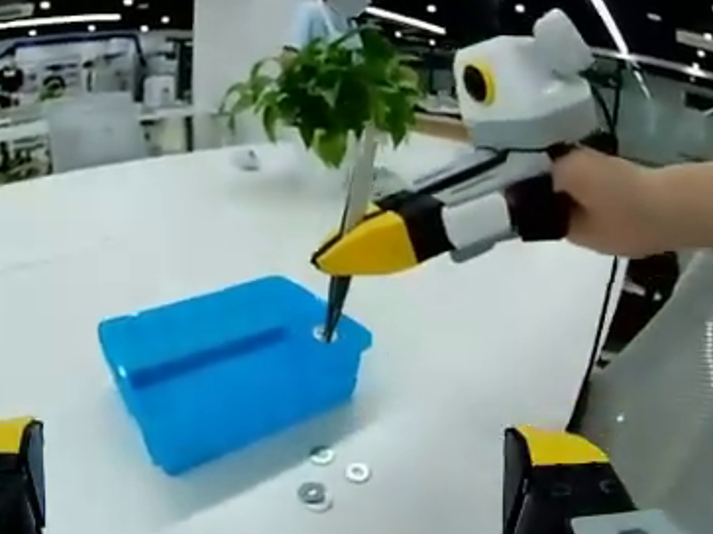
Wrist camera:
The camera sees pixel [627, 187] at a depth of 198 millimetres.
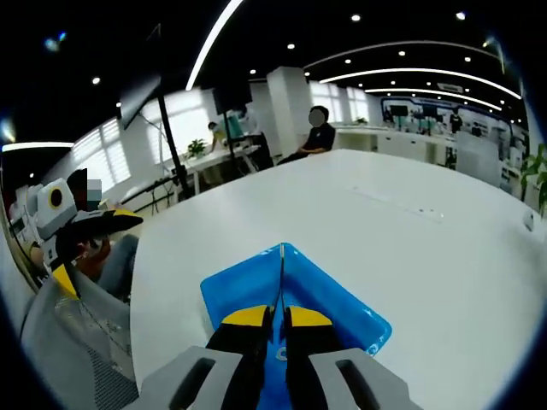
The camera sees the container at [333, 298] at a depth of 160 millimetres.
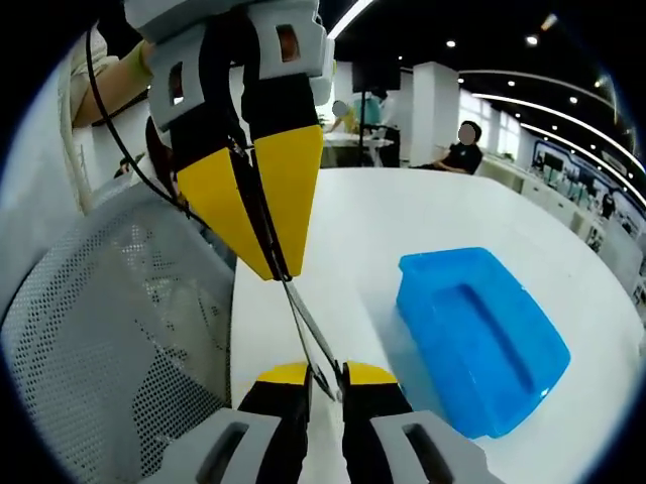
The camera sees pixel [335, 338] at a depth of 176 millimetres.
